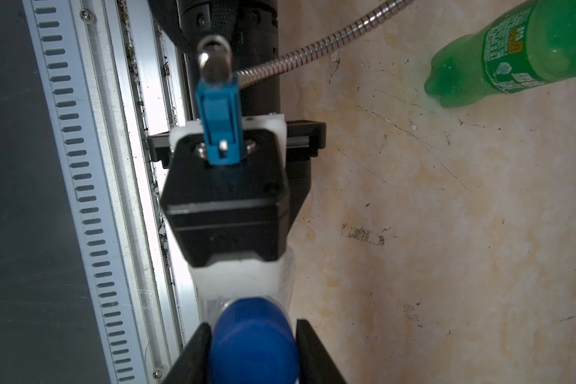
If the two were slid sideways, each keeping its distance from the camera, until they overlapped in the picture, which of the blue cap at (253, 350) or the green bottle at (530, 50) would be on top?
The blue cap.

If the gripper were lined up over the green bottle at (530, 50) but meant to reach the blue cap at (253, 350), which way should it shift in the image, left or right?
Left.

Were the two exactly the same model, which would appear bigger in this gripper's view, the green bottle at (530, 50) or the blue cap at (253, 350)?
The blue cap.

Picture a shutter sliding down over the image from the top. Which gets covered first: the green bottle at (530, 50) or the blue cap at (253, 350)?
The green bottle.

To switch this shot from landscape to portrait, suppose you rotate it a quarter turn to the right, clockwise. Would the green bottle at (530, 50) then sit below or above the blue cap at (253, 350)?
Below.

